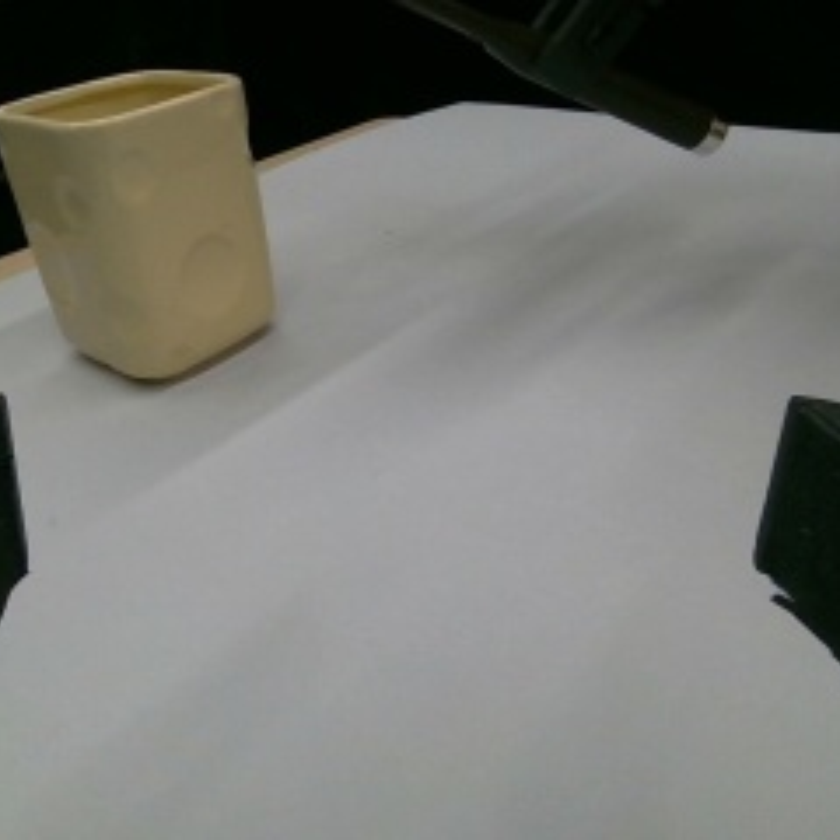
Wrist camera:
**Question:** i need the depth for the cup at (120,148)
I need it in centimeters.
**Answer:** 26.9 centimetres.

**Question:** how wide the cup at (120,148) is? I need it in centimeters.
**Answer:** I'd say 9.5 centimetres.

